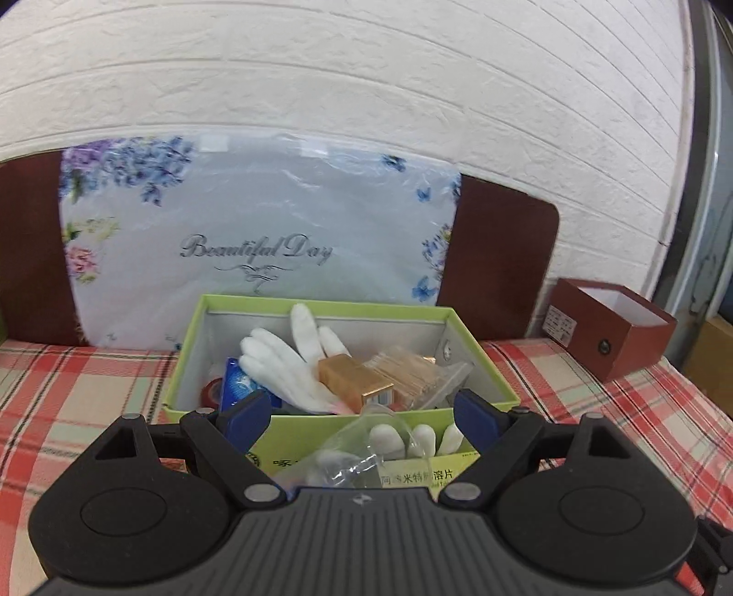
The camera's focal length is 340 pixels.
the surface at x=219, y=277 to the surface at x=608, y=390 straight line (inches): 23
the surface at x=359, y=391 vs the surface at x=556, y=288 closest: surface at x=359, y=391
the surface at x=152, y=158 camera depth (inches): 11
